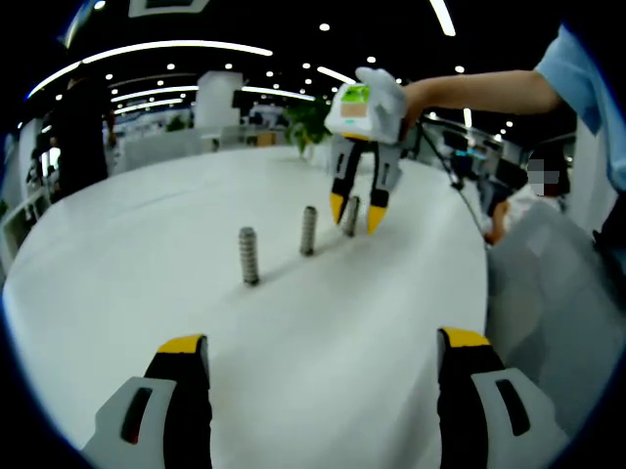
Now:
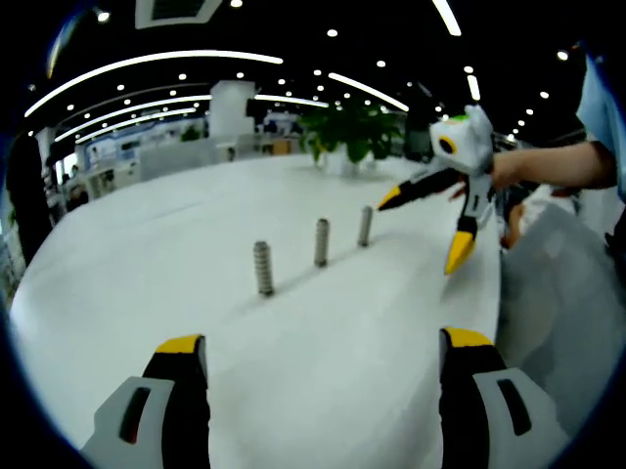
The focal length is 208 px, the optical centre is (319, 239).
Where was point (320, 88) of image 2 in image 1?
[308, 81]
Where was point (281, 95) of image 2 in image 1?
[268, 87]
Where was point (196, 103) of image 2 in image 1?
[182, 93]
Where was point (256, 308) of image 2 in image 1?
[243, 297]
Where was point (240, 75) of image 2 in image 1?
[228, 66]
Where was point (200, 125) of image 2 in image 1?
[185, 116]
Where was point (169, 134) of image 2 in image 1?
[156, 124]
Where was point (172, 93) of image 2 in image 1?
[159, 83]
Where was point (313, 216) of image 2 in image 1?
[298, 206]
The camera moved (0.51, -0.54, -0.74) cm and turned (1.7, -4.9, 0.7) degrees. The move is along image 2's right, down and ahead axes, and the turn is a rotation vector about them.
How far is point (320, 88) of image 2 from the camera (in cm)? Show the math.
Same point in image 1: (308, 81)
Lens distortion: too large to triangulate
Depth ≈ 465.8 cm
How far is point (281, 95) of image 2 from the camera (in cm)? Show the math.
Same point in image 1: (268, 87)
Lens distortion: too large to triangulate
Depth ≈ 465.8 cm
